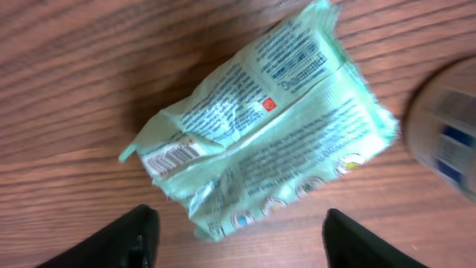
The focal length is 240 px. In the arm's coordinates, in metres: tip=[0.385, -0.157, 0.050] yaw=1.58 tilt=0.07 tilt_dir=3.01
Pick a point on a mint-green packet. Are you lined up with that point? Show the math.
Mint-green packet: at (281, 122)
Where the gripper would land: (236, 180)
Error right in the picture ≈ 0.019 m
Error up in the picture ≈ 0.033 m
Picture right, in the arm's axes = (cos(yaw), sin(yaw)) = (cos(1.58), sin(1.58)) = (-0.009, 1.000)
Picture up, in the arm's axes = (-sin(yaw), cos(yaw)) = (-1.000, -0.009)
Move = error right × picture right + error up × picture up = 0.019 × (-0.009, 1.000) + 0.033 × (-1.000, -0.009) = (-0.033, 0.019) m
Goal = tip + move = (0.385, -0.157) + (-0.033, 0.019) = (0.352, -0.138) m
Distance to move = √((-0.033)² + 0.019²) = 0.038 m
Lined up (within 0.02 m)? 0.038 ≥ 0.02, so no
